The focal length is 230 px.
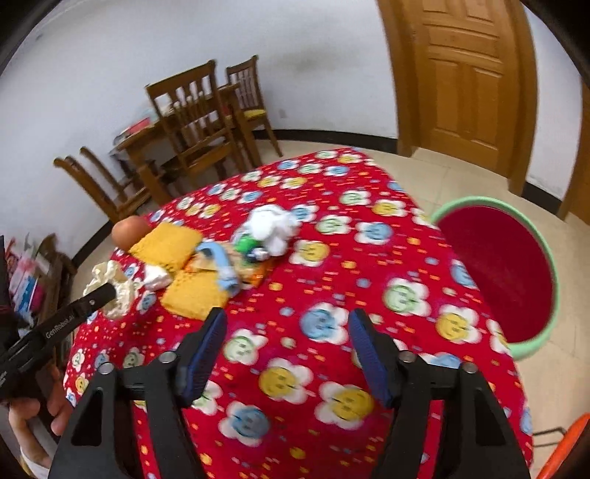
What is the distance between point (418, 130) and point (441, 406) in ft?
6.05

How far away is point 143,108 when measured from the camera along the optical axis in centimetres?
160.4

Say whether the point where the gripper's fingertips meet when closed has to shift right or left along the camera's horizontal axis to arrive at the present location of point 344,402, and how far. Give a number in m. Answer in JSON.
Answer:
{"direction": "right", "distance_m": 0.037}

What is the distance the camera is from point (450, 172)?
3.881 feet

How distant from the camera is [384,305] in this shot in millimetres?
178

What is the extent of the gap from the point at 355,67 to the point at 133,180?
1.98 metres

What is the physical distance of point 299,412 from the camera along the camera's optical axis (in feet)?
0.44

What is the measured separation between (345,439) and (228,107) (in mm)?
1618

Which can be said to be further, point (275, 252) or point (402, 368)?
point (275, 252)

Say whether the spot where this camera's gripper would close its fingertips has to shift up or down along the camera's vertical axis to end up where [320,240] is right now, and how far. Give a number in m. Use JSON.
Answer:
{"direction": "up", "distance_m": 0.049}

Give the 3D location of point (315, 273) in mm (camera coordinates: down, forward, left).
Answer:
(21, 220, -24)

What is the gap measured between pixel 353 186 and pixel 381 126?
149.0cm

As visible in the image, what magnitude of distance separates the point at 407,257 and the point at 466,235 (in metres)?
0.21

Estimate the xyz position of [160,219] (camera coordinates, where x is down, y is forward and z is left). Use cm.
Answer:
(-6.8, 41.5, 26.8)

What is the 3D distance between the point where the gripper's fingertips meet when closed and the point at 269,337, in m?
0.07

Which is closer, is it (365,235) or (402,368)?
(402,368)

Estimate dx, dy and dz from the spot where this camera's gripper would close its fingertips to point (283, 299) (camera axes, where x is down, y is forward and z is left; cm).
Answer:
(0.7, 8.1, 0.7)

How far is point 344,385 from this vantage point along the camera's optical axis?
0.463ft

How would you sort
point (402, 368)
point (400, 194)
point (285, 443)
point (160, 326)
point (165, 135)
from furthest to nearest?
1. point (165, 135)
2. point (400, 194)
3. point (160, 326)
4. point (285, 443)
5. point (402, 368)

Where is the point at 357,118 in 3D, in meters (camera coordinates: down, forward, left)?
(-1.025, 1.488, -0.518)

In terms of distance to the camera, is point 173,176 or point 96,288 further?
point 173,176

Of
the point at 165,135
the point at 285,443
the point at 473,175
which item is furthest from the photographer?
the point at 473,175

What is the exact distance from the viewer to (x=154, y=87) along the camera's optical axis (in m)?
0.70

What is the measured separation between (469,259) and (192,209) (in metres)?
0.53

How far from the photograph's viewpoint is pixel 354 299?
0.623ft

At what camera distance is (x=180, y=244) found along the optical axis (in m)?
0.28

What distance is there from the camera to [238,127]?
132.3 centimetres
